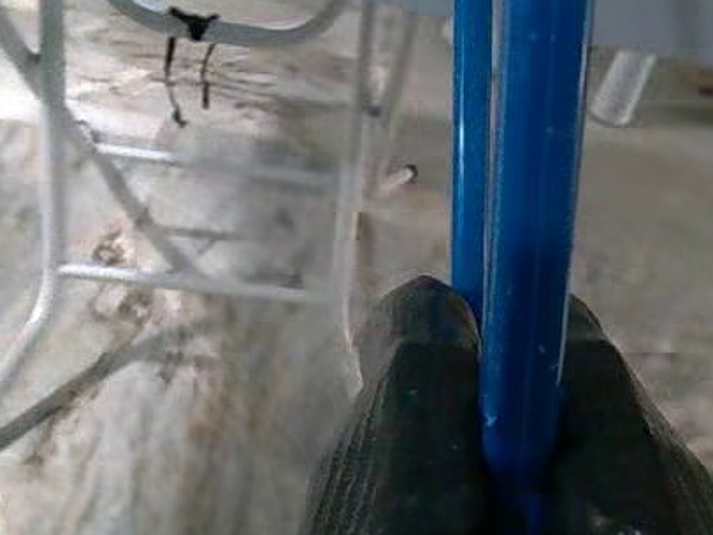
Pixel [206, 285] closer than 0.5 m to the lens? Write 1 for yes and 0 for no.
0

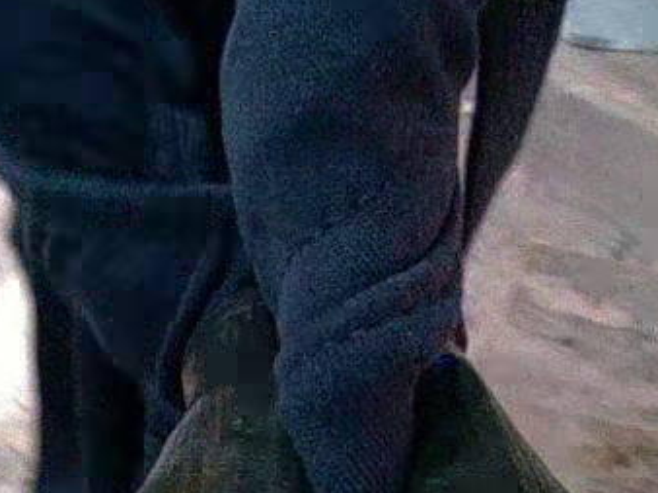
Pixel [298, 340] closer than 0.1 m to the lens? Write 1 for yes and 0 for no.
1

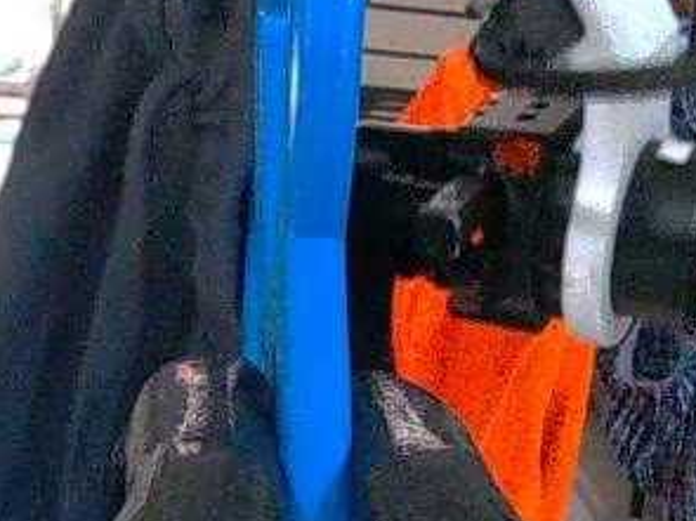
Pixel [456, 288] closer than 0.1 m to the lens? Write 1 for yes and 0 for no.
0

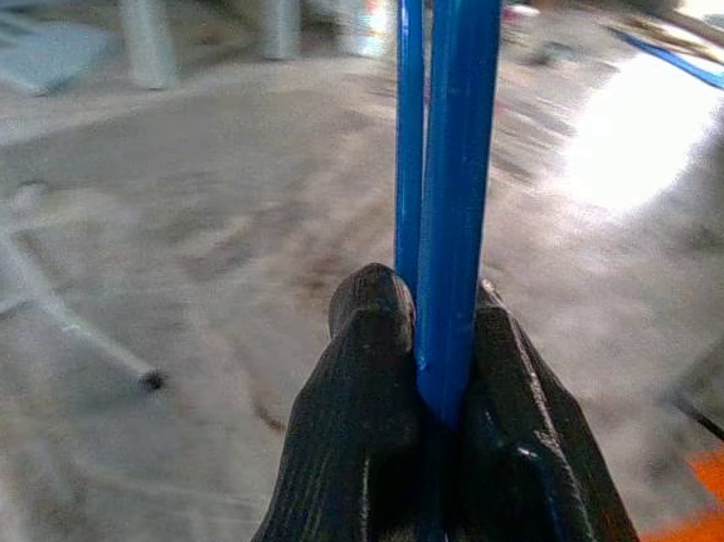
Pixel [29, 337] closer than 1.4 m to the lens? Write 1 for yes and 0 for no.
1

